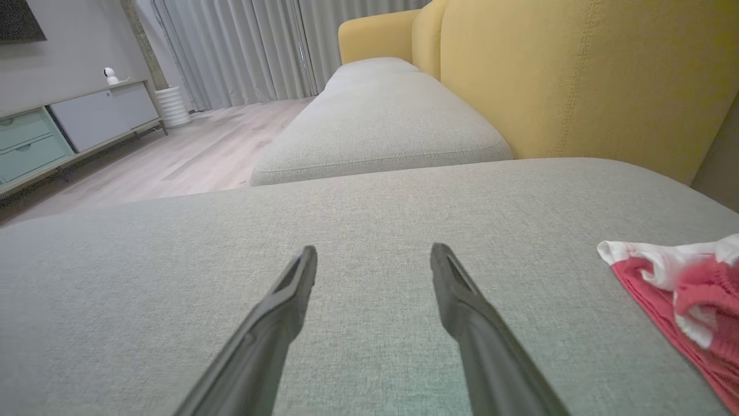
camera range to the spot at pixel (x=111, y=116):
2053 millimeters.
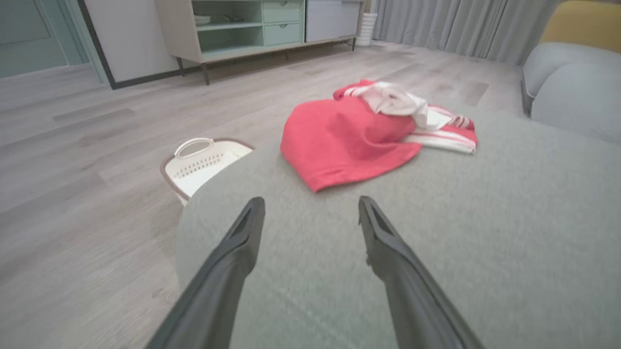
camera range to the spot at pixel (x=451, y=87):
1797 millimeters.
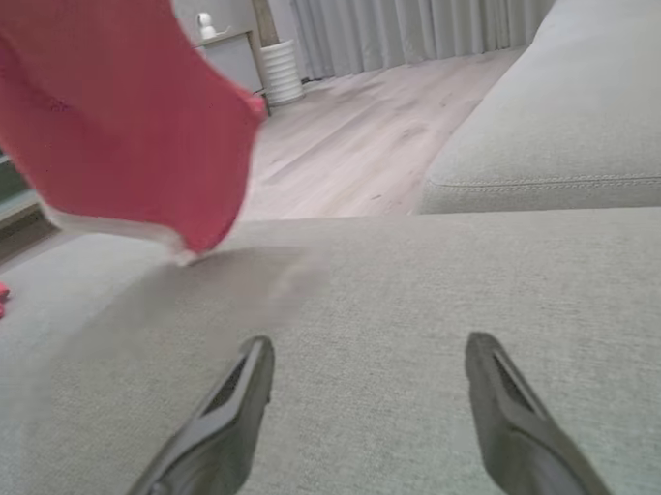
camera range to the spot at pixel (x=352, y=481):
165 millimeters.
